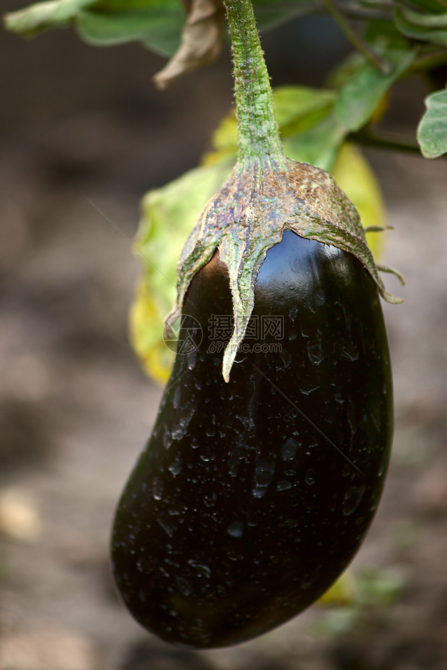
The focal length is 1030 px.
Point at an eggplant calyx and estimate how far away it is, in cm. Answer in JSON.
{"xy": [264, 226], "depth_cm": 34.6}
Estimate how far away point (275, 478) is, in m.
0.354
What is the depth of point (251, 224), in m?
0.346
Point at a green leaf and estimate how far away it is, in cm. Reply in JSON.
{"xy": [164, 257], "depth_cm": 49.8}
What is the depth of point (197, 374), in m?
0.359
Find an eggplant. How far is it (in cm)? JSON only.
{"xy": [259, 454], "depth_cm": 35.3}
